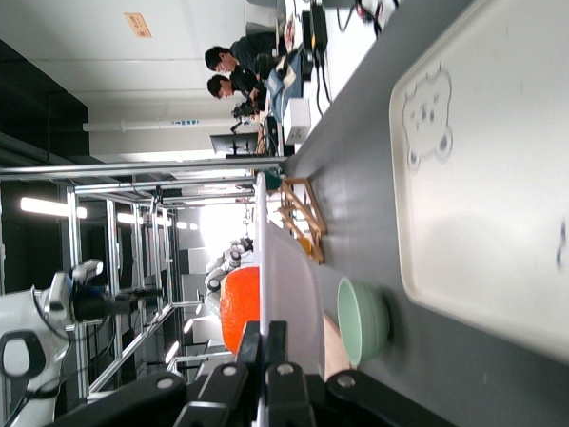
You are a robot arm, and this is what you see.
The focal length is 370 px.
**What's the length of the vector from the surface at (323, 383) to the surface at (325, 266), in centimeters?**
88 centimeters

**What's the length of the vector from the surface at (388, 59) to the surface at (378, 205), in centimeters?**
21 centimeters

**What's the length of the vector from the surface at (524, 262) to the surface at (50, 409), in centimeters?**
83 centimeters

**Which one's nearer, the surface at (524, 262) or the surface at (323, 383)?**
the surface at (323, 383)

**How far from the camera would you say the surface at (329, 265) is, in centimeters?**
95 centimeters

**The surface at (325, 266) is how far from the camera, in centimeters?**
99 centimeters

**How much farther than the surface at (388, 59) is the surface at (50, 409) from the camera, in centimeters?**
19 centimeters

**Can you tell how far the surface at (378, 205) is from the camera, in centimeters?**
58 centimeters

